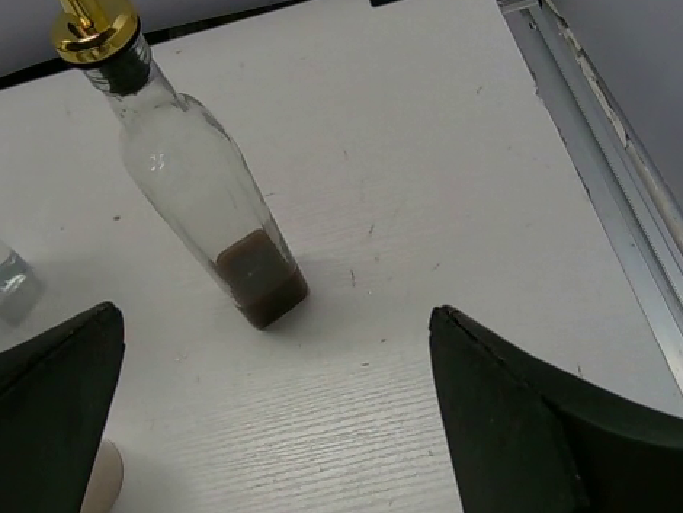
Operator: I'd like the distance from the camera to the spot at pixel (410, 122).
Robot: It's roughly 19.8 inches from the lens.
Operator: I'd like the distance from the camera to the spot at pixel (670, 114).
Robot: It's roughly 17.6 inches from the lens.
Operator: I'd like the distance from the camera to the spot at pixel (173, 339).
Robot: It's roughly 17.4 inches from the lens.
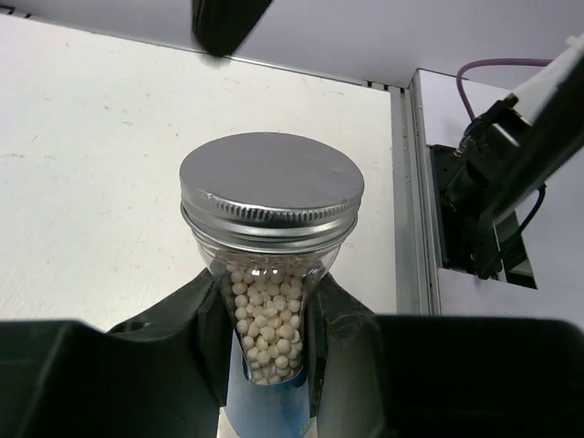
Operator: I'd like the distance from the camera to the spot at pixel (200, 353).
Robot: It's roughly 3.1 inches from the lens.
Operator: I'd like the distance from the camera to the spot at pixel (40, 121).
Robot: It's roughly 18.2 inches from the lens.
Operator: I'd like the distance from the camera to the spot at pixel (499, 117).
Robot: It's roughly 14.0 inches from the lens.
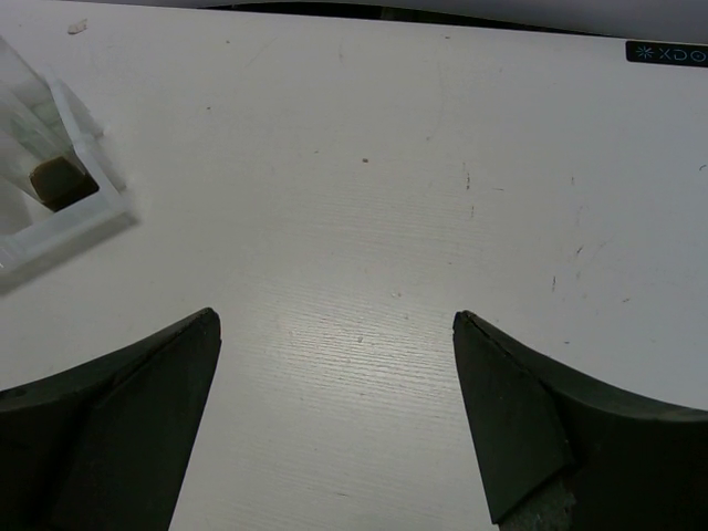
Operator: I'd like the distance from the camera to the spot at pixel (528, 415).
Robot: It's roughly 3.5 inches from the lens.
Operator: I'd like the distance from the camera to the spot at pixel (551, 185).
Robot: It's roughly 17.4 inches from the lens.
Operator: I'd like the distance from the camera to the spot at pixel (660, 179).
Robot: It's roughly 17.1 inches from the lens.
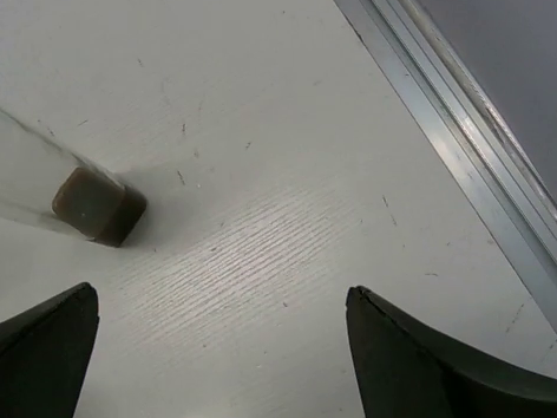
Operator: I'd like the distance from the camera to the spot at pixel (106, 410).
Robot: It's roughly 14.1 inches from the lens.
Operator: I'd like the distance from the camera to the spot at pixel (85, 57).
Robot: It's roughly 16.9 inches from the lens.
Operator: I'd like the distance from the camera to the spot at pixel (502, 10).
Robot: It's roughly 13.7 inches from the lens.
